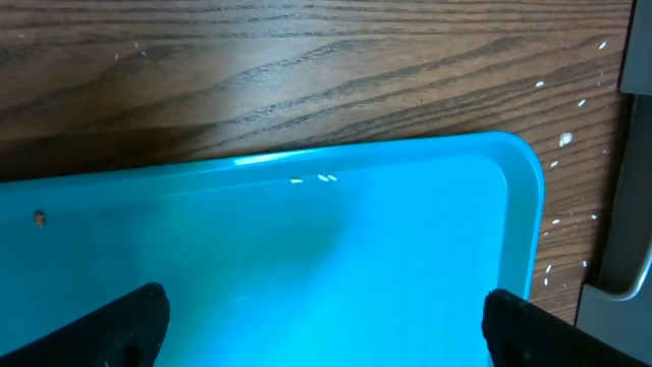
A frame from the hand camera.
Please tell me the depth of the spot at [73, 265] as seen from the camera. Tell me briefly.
Close to 142 mm.

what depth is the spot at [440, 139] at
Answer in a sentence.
It's about 169 mm away.

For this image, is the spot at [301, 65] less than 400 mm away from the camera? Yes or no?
Yes.

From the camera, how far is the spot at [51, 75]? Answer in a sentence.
The spot at [51, 75] sits about 124 mm away.

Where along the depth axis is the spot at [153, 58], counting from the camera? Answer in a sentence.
The camera is 133 mm from the spot at [153, 58].

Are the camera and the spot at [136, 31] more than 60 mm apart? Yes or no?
Yes.

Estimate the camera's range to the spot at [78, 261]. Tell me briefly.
Somewhere near 142 mm.

